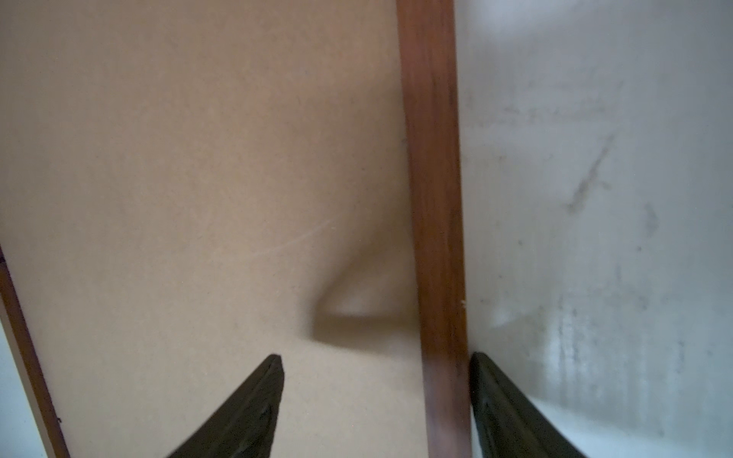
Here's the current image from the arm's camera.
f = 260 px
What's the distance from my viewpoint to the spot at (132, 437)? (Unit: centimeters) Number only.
18.2
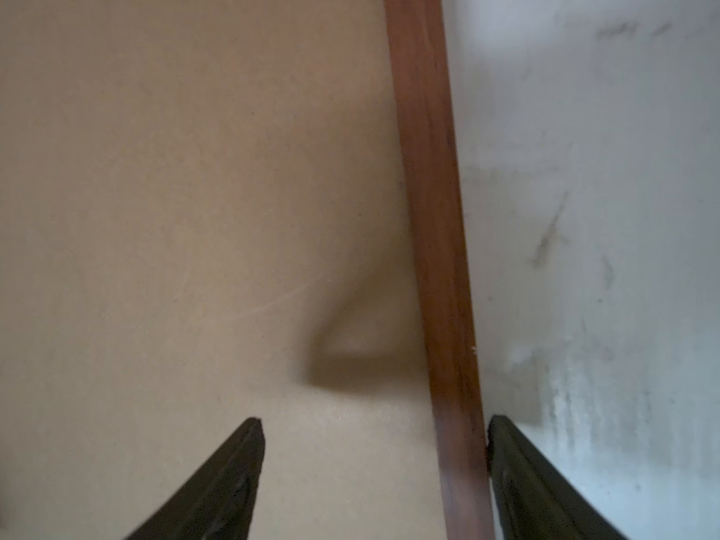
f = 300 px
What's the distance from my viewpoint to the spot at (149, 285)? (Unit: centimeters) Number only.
13.6
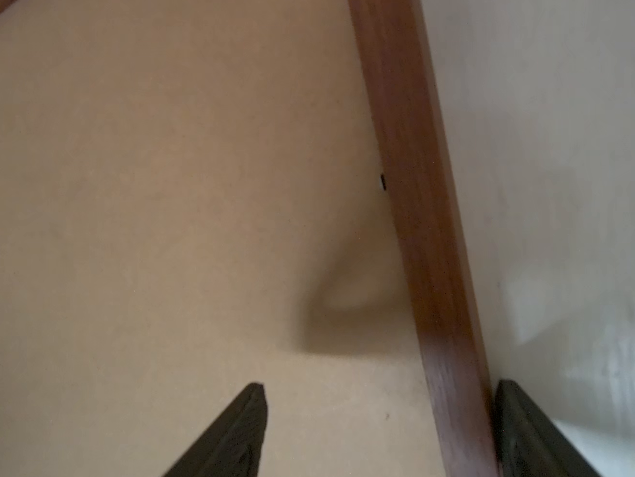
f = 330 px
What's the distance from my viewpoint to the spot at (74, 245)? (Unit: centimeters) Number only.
16.2
